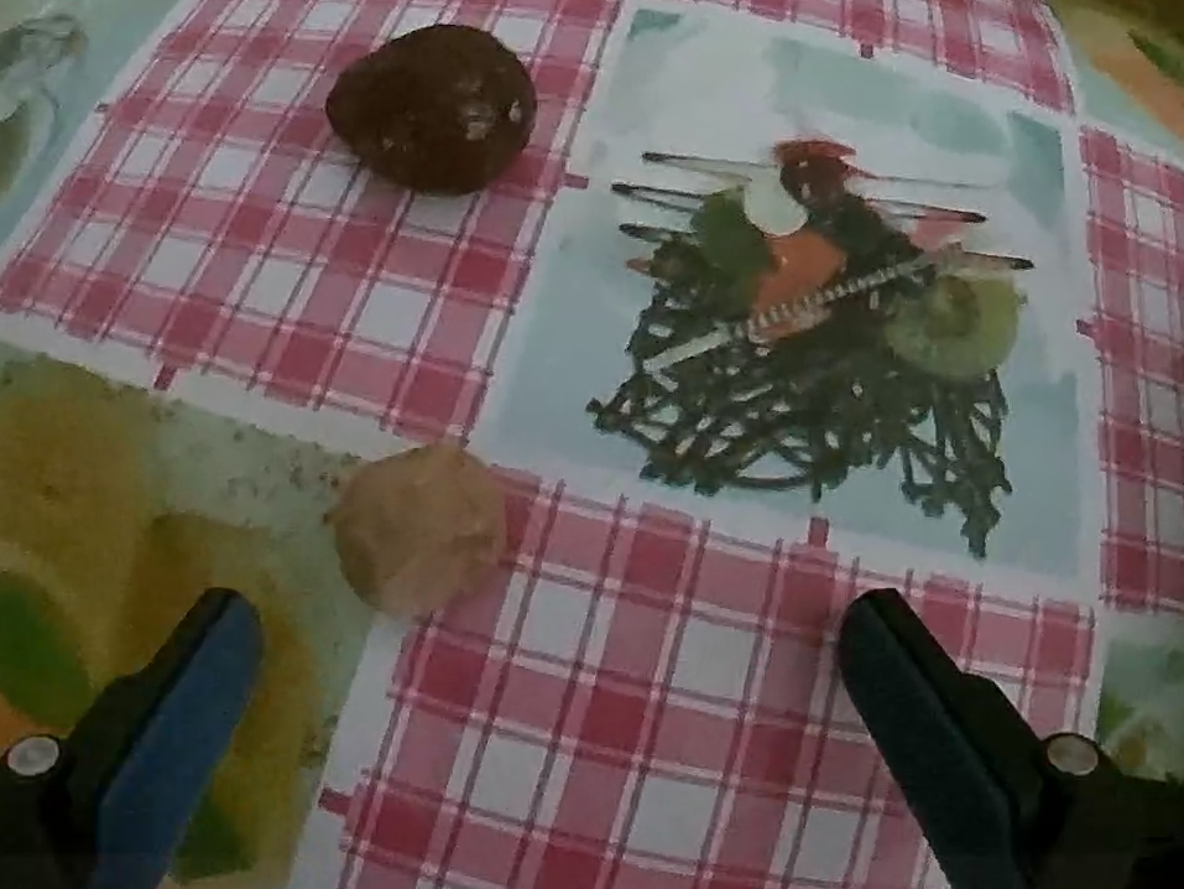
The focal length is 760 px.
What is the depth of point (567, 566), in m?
0.122
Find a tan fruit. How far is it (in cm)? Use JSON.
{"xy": [421, 541], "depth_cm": 10.3}
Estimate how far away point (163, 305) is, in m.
0.144
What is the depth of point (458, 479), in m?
0.109
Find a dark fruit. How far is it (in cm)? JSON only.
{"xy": [433, 126], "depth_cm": 13.3}
